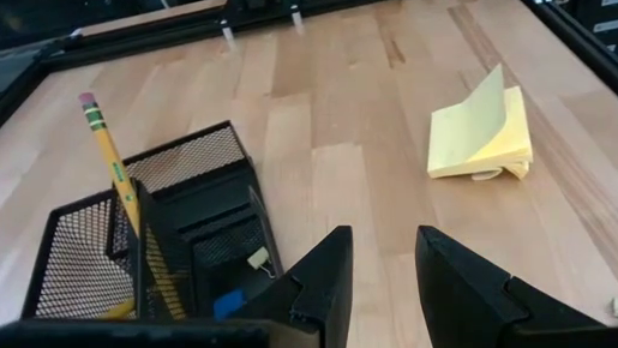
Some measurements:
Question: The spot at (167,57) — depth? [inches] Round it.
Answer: 24 inches

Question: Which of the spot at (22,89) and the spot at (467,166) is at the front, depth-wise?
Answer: The spot at (467,166)

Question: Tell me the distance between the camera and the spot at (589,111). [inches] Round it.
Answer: 13 inches

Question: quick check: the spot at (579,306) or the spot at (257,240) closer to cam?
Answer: The spot at (579,306)

